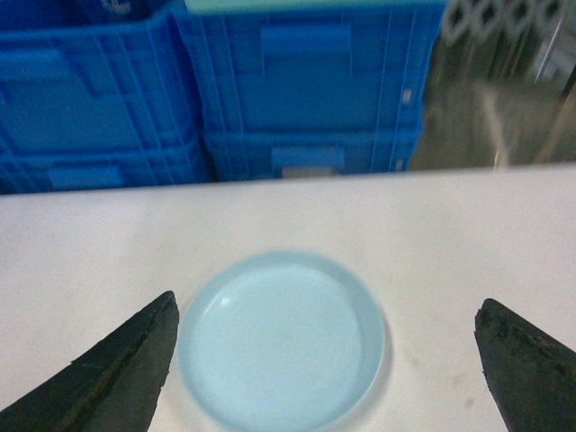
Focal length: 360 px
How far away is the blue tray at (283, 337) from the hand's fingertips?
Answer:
Approximately 10.0 inches.
